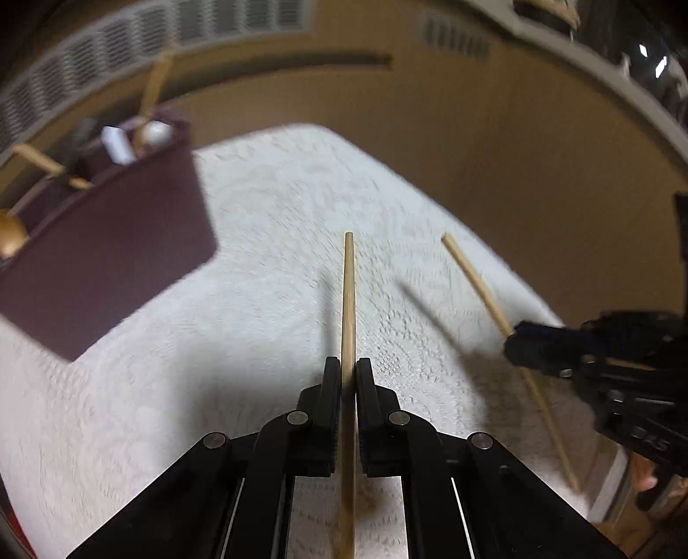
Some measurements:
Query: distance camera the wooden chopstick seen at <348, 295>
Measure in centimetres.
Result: Roughly 14.4cm
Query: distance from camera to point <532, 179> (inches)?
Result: Roughly 22.5in
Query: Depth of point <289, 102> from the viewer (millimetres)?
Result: Roughly 293mm
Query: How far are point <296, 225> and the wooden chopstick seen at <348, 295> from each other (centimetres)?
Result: Roughly 9.9cm
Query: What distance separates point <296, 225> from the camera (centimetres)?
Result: Roughly 21.6cm
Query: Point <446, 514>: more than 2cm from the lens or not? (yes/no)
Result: Yes
